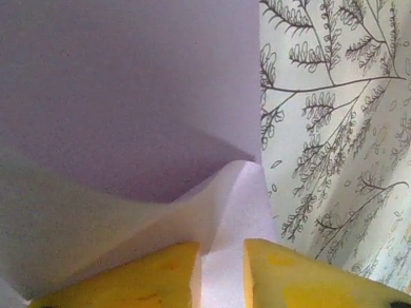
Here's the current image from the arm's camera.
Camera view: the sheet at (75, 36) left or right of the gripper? Going by the photo, left.
